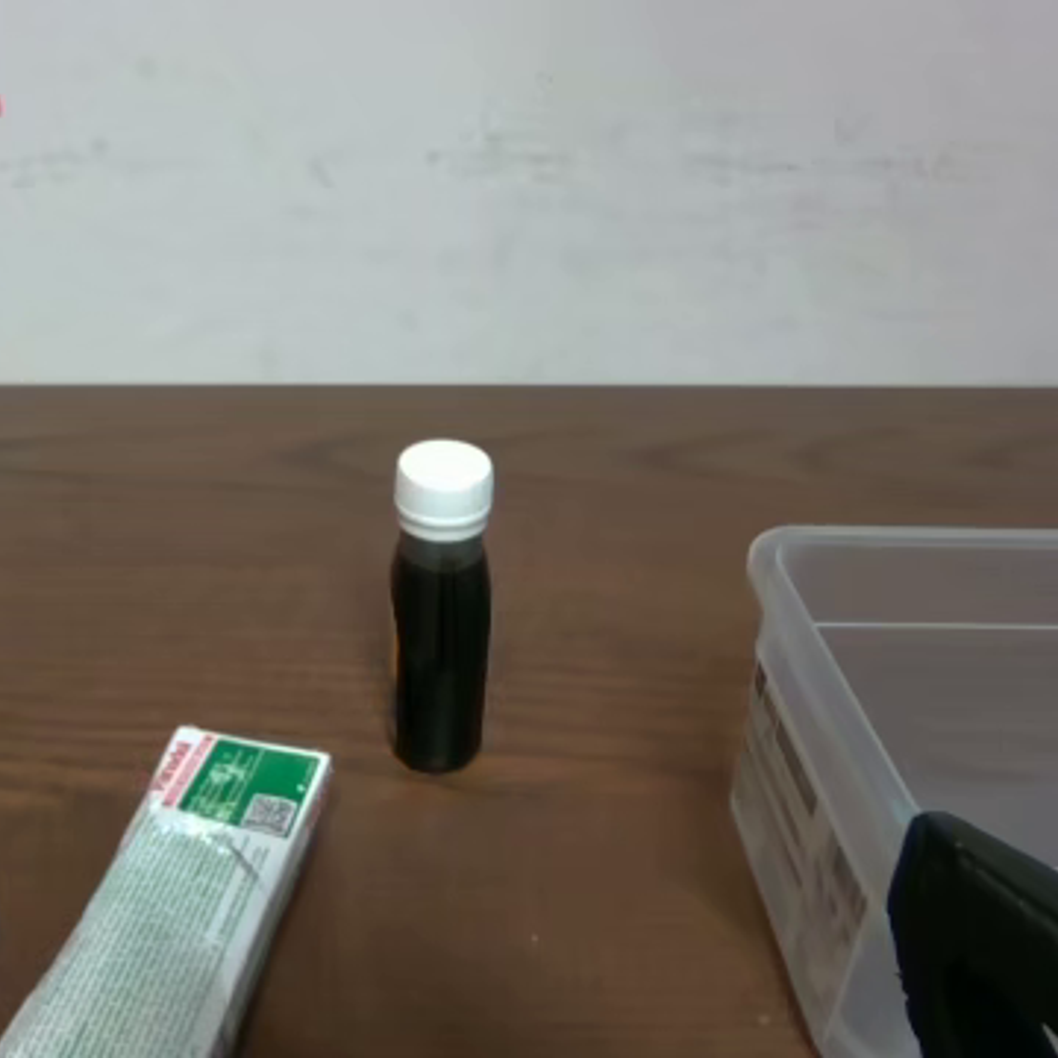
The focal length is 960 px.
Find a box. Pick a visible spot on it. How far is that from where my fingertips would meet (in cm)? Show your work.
Where the fingertips would meet: pixel (409, 869), depth ≈ 9.5 cm
Box: pixel (148, 985), depth ≈ 23.3 cm
Forward = object depth - fingertip depth = 23.3 - 9.5 = 13.8 cm
Right of the fingertips ≈ -6.5 cm
Down from the fingertips ≈ 7.8 cm
Distance = sqrt(forward^2 + right^2 + down^2) = sqrt(13.8^2 + (-6.5)^2 + 7.8^2) = 17.1 cm
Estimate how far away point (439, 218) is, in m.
0.564
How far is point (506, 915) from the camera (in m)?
0.288
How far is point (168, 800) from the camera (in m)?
0.283
